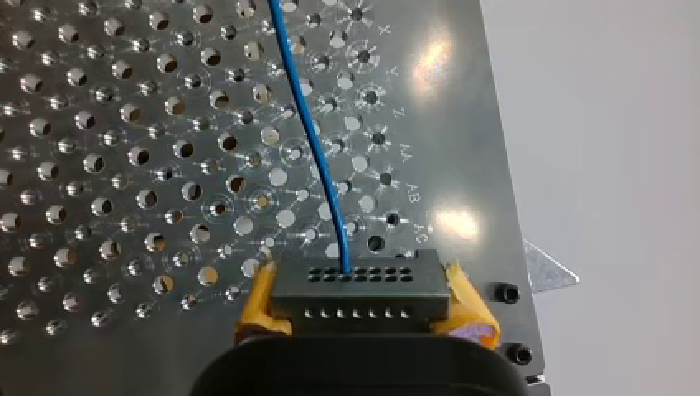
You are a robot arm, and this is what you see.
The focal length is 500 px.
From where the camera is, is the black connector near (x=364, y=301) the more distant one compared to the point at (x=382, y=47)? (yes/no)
No.
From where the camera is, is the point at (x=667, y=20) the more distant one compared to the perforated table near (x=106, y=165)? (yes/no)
Yes.
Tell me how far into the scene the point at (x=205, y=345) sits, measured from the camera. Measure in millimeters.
Around 230 mm.
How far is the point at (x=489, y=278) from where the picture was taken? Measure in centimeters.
It's roughly 24.4 cm from the lens.
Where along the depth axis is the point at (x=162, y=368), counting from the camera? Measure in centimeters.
Depth: 22.8 cm.
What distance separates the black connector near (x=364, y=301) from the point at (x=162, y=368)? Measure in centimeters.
About 15.1 cm, straight-line.
